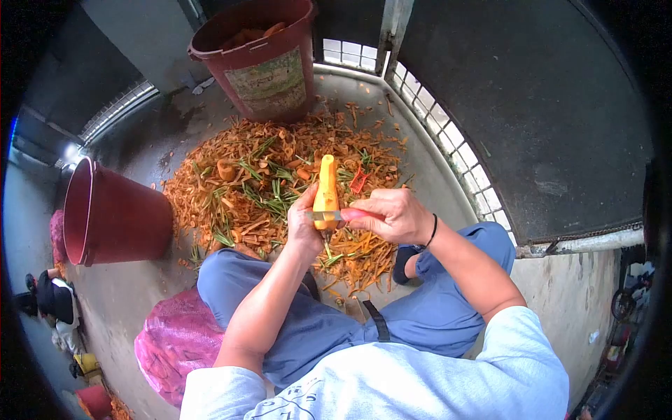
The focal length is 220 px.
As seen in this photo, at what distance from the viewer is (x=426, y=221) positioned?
32.1cm

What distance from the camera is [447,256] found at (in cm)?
31.1

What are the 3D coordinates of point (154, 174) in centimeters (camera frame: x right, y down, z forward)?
(-102.6, -22.2, 90.5)

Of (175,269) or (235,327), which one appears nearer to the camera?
(235,327)

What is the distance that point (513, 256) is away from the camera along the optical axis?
0.336 m

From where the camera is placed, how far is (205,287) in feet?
1.171

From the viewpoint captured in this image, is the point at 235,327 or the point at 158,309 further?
the point at 158,309

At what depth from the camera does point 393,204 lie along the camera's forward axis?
30.3 cm

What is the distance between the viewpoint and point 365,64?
2.943 ft

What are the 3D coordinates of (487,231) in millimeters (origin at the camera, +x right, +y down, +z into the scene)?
(309, 35, 349)

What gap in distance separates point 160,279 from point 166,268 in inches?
3.08

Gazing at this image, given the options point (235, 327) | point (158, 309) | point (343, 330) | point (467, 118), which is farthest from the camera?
point (158, 309)

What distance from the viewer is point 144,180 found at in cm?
90.3

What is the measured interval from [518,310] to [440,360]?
0.145m

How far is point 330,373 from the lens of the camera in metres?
0.240

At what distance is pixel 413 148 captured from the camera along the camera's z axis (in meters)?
0.905

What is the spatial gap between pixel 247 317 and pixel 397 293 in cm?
67.0

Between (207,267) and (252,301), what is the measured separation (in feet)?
0.423

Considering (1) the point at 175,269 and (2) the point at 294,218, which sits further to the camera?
(1) the point at 175,269

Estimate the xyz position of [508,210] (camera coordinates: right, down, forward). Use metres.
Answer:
(0.637, -0.011, 0.590)

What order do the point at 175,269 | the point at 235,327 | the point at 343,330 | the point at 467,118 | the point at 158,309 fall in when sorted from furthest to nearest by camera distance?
the point at 175,269 → the point at 158,309 → the point at 467,118 → the point at 343,330 → the point at 235,327

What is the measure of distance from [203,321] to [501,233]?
39.29 inches

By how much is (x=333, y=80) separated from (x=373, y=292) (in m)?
1.041
